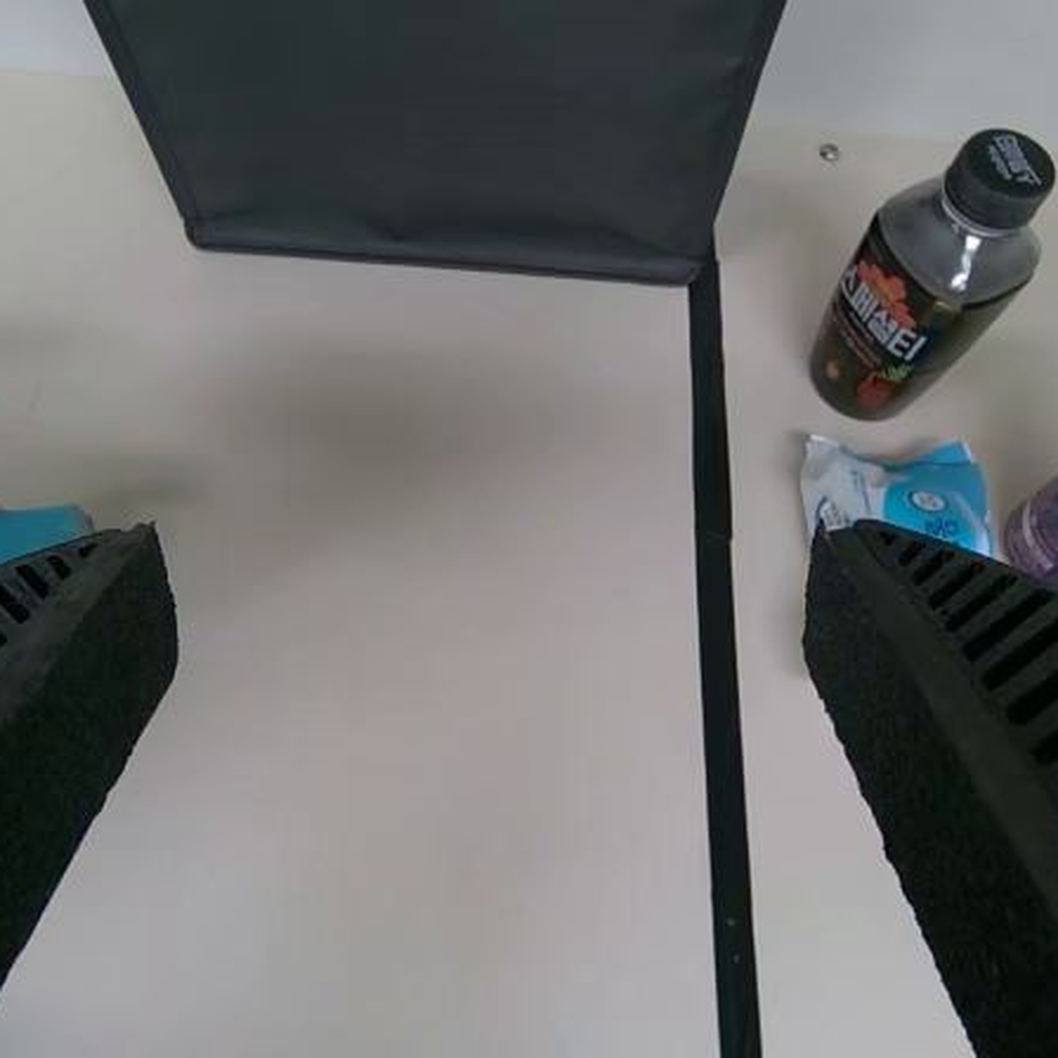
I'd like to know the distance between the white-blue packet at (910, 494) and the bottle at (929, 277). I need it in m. About 0.098 meters.
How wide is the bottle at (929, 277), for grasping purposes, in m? About 0.073 meters.
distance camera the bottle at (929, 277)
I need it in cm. About 40.8 centimeters.
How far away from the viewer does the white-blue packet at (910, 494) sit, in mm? About 429 millimeters.
